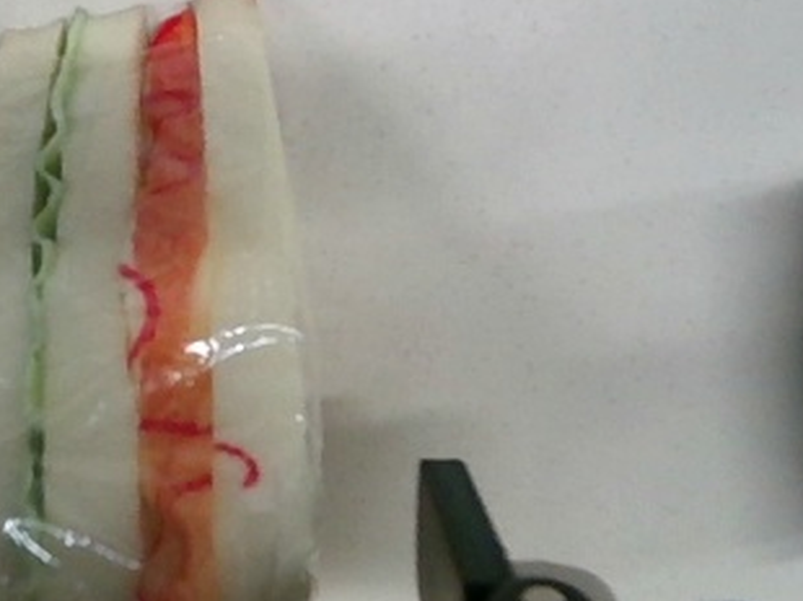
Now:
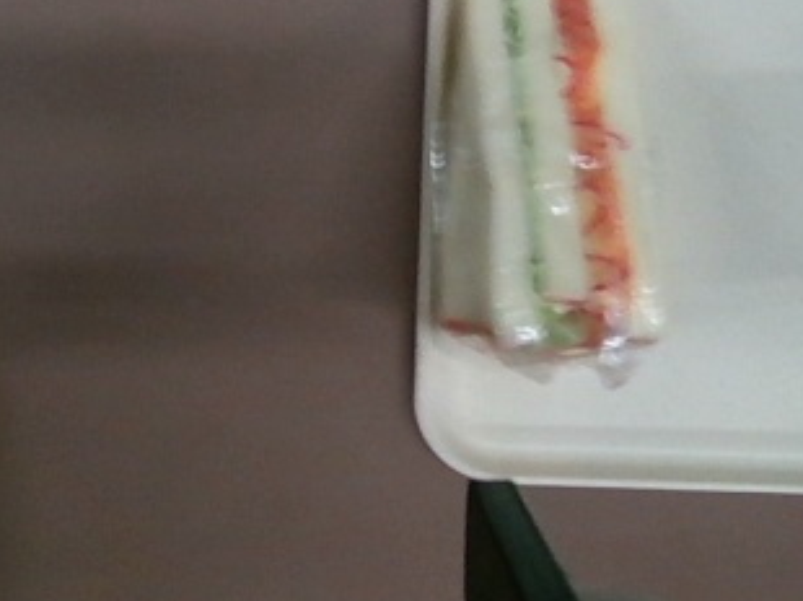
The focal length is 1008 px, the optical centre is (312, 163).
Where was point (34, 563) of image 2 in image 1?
out of view
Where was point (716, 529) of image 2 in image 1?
out of view
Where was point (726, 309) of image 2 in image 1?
out of view
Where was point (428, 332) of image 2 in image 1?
out of view
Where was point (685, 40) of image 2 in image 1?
[424, 171]
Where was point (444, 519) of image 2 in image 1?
out of view
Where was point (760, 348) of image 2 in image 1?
out of view
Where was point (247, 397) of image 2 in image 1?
out of view
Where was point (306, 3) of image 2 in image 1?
out of view
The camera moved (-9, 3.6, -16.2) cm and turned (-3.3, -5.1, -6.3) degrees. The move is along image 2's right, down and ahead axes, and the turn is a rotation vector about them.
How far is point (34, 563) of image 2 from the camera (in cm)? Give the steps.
In image 1: out of view, so can't triangulate
Depth by eye ≈ 40.6 cm
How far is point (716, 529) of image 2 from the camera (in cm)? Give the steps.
In image 1: out of view, so can't triangulate
Depth by eye ≈ 38.2 cm
